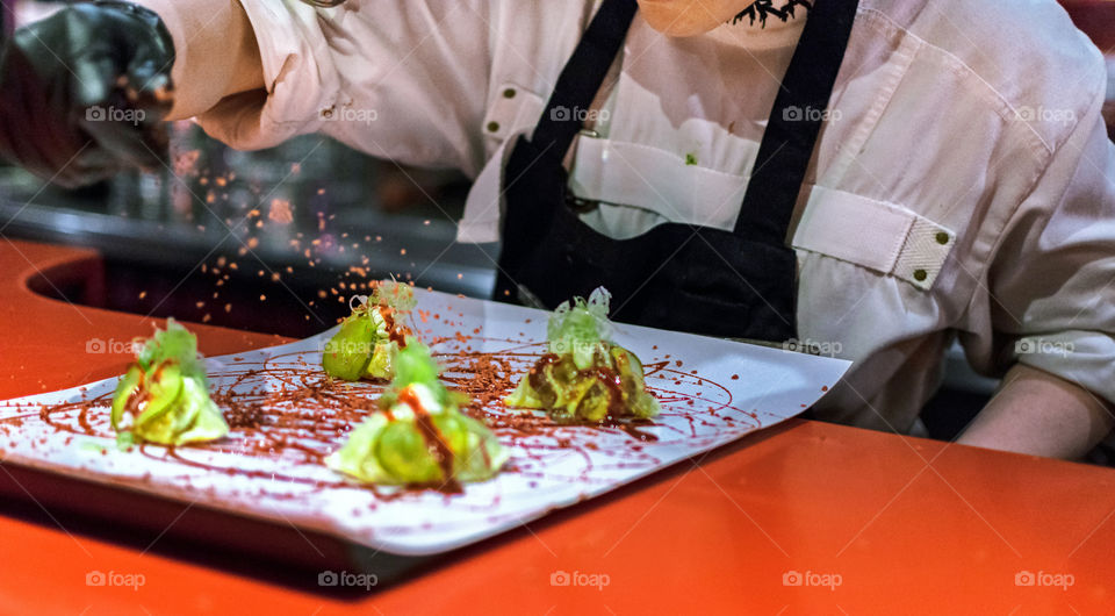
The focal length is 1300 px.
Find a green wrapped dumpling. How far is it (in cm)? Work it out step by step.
Location: (418, 435)
Edge pixels: (355, 428), (506, 453)
Span in pixels = sqrt((506 - 355)**2 + (453 - 428)**2) = 153 px
Actual span ~ 6.2 cm
Depth = focal length * actual span / span in pixels = 1300 * 6.2 / 153 = 52.7 cm
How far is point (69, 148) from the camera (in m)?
0.631
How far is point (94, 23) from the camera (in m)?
0.639
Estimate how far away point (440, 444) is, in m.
0.521
